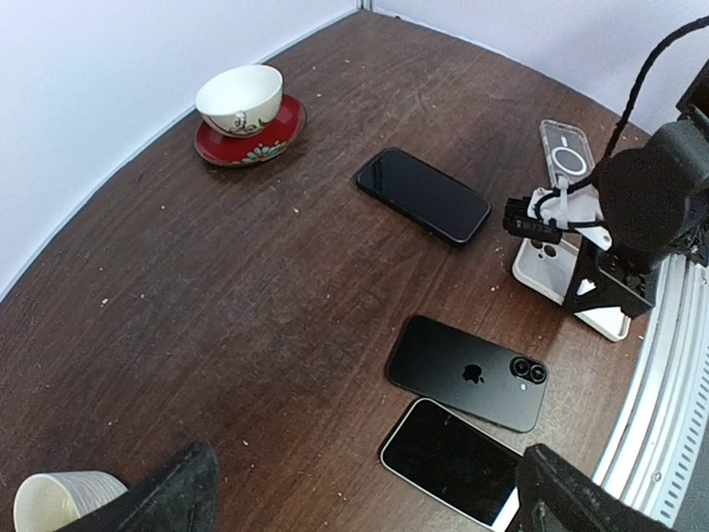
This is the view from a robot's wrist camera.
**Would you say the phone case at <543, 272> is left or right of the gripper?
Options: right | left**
right

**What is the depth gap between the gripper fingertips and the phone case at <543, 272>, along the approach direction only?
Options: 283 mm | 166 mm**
283 mm

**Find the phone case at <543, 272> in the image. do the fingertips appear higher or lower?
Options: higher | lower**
lower

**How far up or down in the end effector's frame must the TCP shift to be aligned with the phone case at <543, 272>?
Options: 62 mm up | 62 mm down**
62 mm down

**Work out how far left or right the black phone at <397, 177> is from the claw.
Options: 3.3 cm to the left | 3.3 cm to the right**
3.3 cm to the right

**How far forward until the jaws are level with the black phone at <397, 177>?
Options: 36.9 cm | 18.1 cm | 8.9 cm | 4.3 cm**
36.9 cm

